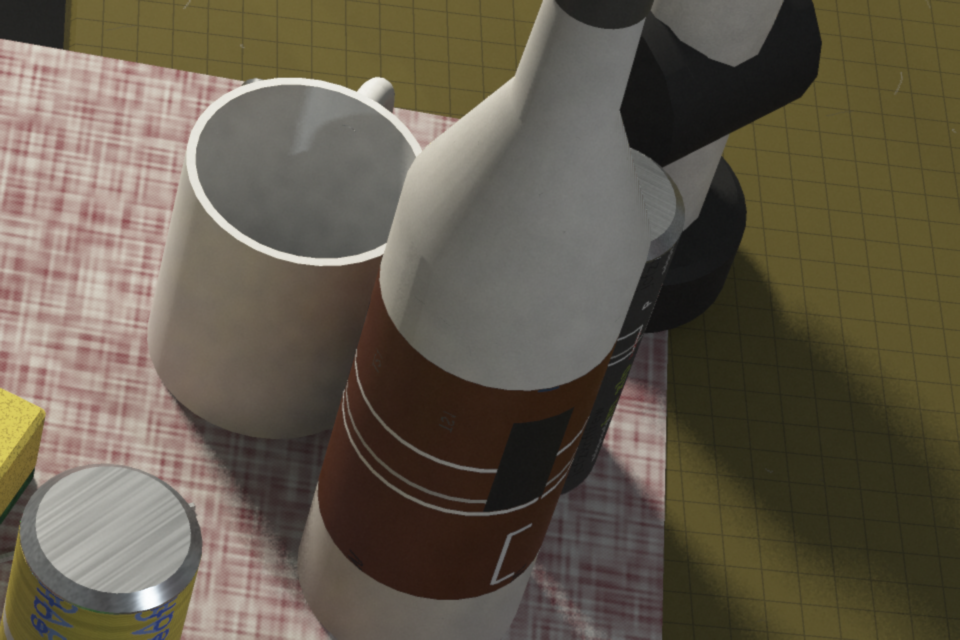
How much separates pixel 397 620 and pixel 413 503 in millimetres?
61

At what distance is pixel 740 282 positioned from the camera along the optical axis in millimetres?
1417

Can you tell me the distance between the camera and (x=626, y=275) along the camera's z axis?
1148 mm

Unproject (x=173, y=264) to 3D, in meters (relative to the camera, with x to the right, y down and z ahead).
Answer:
(-0.102, -0.018, 1.297)

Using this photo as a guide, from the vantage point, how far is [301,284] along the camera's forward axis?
1.262m

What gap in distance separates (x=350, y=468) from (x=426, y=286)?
3.96 inches

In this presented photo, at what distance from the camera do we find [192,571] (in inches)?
44.19

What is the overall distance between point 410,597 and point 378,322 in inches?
4.32

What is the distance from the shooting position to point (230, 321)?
1.284 metres

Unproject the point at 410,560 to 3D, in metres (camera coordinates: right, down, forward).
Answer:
(-0.022, 0.076, 1.233)

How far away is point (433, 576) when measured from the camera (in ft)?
4.060

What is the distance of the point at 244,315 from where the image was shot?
4.195 ft

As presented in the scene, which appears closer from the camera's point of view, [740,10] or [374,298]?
[374,298]

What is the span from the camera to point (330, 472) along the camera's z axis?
4.083ft

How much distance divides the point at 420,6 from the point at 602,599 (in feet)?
0.899

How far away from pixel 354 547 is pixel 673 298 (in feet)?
0.611

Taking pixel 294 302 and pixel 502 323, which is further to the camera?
pixel 294 302

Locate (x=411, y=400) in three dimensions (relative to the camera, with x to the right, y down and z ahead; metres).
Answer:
(-0.021, 0.024, 1.181)

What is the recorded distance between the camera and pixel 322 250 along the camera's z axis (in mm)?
1363

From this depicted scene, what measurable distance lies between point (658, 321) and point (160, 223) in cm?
18.0

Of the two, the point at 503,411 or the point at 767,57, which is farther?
the point at 767,57
